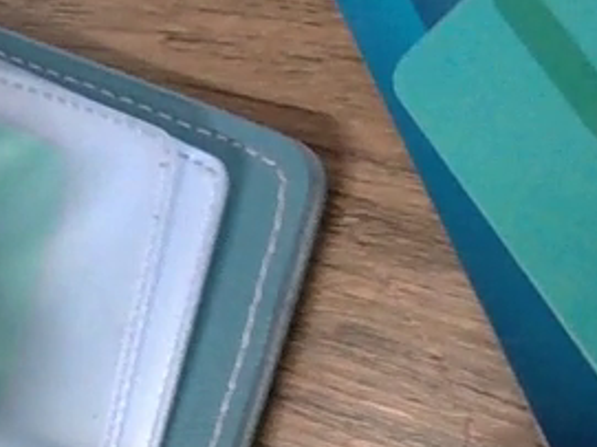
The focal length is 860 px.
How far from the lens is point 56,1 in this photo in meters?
0.12

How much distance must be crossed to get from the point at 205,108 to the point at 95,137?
0.01m

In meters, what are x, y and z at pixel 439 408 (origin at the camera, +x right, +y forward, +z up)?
(0.016, 0.095, -0.021)

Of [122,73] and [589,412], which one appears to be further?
[122,73]

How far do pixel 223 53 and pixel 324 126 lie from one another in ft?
0.05

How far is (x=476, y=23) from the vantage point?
0.295 ft

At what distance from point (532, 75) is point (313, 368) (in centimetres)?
4.2

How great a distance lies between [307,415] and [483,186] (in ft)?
0.12

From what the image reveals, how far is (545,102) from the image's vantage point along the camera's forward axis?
86 mm

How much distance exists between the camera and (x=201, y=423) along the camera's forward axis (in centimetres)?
9.9

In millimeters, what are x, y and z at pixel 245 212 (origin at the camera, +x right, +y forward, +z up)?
(-6, 96, 1)

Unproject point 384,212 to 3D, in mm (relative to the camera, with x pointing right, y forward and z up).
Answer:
(10, 98, 1)

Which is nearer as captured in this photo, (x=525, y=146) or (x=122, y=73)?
(x=525, y=146)

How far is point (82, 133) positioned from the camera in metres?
0.10

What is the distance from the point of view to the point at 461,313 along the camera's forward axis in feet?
0.31

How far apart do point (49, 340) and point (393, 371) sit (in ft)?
0.14

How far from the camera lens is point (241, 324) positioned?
0.10m

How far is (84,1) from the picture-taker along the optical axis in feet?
0.39

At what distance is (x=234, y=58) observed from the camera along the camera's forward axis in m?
0.11
